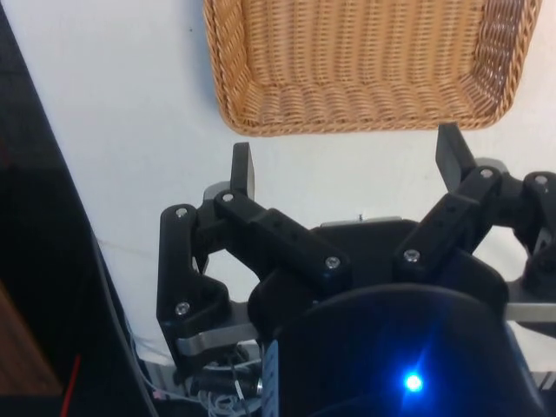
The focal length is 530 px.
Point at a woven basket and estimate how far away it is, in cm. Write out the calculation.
Position in the image: (301, 65)
Opposite edges: (213, 67), (522, 67)
Apparent size = 522 - 213 = 309 px
Actual size ≈ 29.7 cm
Depth = focal length × actual size / apparent size = 530 × 29.7 / 309 = 50.9 cm
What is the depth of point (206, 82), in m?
0.586
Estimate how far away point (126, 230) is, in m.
0.746
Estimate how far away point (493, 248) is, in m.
0.777
